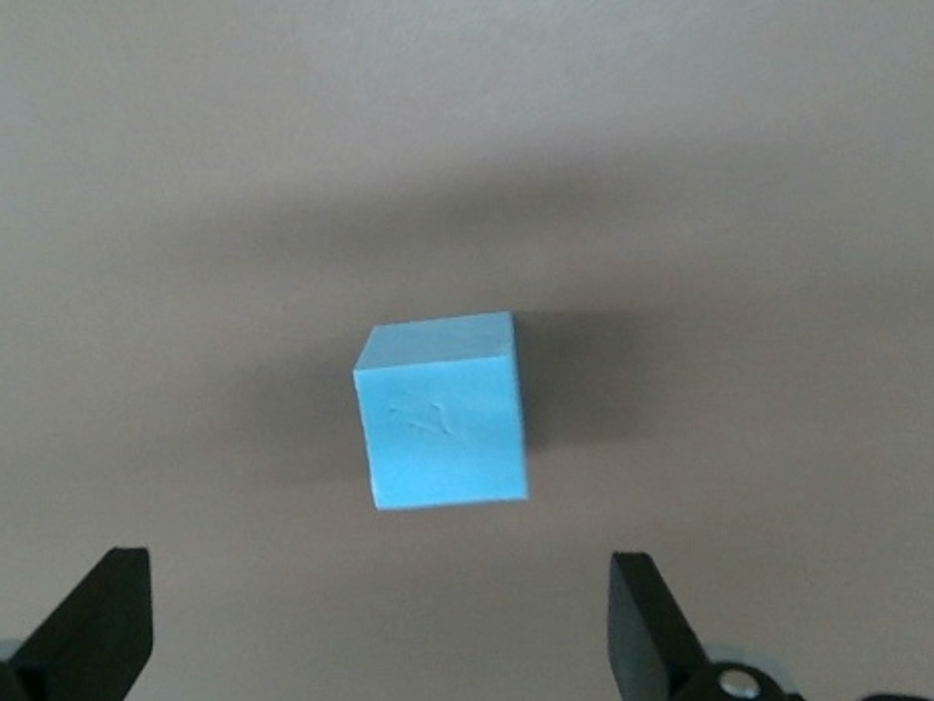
The gap between the jaw tips and the blue block @ (444, 412) is about 139 mm.
